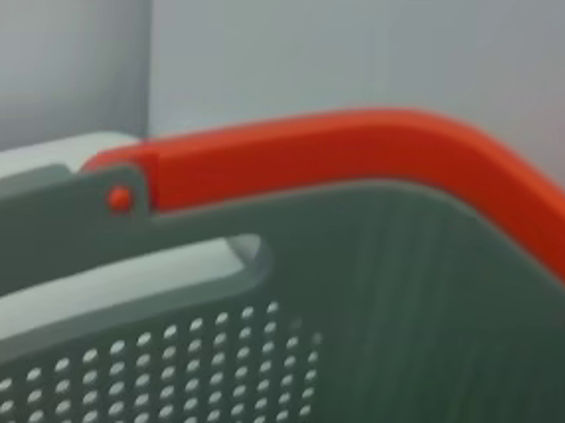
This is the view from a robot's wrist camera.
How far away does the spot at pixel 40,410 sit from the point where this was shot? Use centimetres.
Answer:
42.8 cm
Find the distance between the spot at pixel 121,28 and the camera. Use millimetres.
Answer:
695 mm
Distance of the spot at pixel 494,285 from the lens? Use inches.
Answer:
17.5 in
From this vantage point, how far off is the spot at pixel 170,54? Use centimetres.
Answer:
70.8 cm
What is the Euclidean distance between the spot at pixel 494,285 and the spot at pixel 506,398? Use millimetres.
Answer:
46 mm
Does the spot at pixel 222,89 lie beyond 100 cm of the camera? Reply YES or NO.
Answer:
NO
